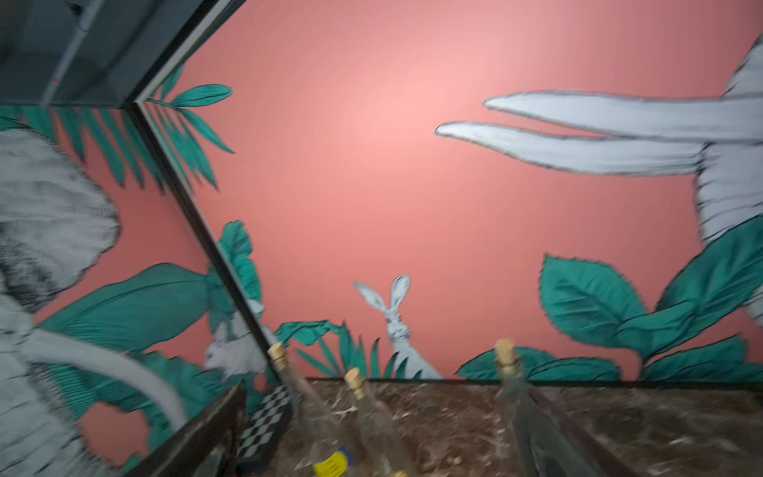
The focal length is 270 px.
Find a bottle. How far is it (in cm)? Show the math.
Pixel: (377, 429)
Edge pixels: (359, 434), (392, 419)
Size in the image = √((392 − 359)² + (434 − 419)²) = 36 px
Real size ≈ 5.4 cm
Depth = focal length × real size ÷ size in the image = 270 × 5.4 ÷ 36 = 40.5 cm
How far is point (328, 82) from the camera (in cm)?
56.2
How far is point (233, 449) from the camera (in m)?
0.09
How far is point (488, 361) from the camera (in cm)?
64.8
